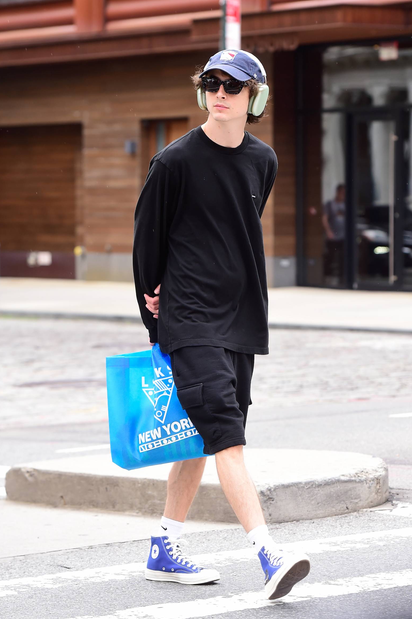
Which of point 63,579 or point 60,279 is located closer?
point 63,579

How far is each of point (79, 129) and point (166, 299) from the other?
20975 millimetres

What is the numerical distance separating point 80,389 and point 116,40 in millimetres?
13004

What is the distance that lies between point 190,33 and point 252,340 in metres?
17.3

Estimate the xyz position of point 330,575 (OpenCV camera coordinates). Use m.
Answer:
(0.49, 1.05, 4.74)

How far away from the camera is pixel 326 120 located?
21.5 metres

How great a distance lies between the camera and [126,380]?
473 centimetres

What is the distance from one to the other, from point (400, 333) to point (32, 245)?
12.8 meters

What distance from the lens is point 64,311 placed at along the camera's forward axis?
18315 mm

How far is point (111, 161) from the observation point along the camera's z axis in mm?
24048

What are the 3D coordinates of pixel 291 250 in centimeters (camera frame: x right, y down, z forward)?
(158, -108, 2206)

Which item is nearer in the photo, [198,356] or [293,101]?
[198,356]

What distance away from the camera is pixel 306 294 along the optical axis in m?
20.7

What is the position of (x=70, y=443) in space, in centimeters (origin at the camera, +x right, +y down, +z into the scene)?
(-94, 93, 832)

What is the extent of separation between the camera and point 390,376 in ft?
37.2

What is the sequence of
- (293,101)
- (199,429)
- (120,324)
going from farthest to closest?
(293,101) > (120,324) > (199,429)

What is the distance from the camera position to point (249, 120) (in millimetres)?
4761

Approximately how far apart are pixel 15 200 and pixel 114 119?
374cm

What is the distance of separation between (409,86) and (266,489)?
50.4 feet

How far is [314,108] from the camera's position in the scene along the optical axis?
21.6m

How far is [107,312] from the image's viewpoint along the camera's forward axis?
59.0ft

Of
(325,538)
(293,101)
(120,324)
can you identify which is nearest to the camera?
(325,538)
